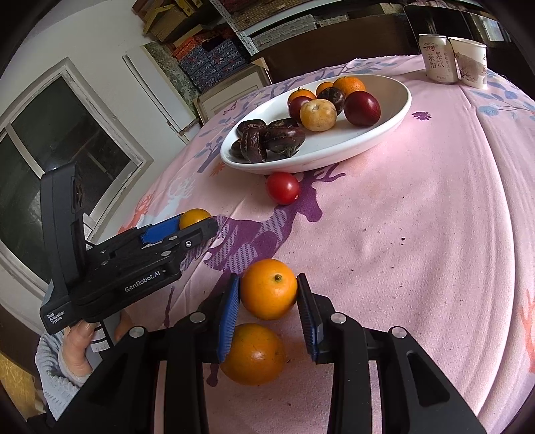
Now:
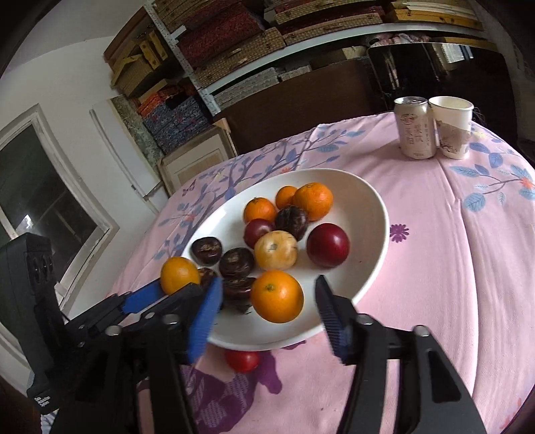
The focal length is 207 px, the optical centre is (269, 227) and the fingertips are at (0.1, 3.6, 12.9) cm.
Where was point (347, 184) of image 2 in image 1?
[378, 82]
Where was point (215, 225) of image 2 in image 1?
[260, 113]
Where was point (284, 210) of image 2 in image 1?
[324, 90]
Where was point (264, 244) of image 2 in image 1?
[308, 106]
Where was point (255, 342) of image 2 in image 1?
[298, 162]
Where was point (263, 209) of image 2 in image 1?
[306, 95]
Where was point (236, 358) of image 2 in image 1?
[278, 183]
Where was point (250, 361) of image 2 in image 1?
[291, 190]
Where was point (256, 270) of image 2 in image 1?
[299, 127]
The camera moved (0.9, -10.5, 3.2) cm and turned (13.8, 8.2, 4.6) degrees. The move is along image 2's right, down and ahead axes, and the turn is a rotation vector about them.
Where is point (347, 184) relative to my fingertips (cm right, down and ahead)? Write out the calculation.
Same point in image 1: (378, 82)
Lens distortion: too large to triangulate
Depth by eye ≈ 23.7 cm
Right of the camera ≈ 9.7 cm
Down from the camera ≈ -5.3 cm
From the fingertips = (right, down, depth) − fingertips = (9.7, -5.3, 23.7) − (0.1, 3.6, 12.9) = (9.6, -8.9, 10.8) cm
Between the fingers? no
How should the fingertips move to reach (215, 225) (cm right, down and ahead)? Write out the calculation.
Same point in image 1: (260, 113)
Lens distortion: too large to triangulate
Depth by eye ≈ 31.3 cm
Right of the camera = (x − centre x) × depth / focal length = (215 − 269) × 31.3 / 207 = -8.2 cm
Down from the camera = (y − centre y) × depth / focal length = (225 − 227) × 31.3 / 207 = -0.3 cm
From the fingertips = (right, down, depth) − fingertips = (-8.2, -0.3, 31.3) − (0.1, 3.6, 12.9) = (-8.3, -3.9, 18.4) cm
Between the fingers? no
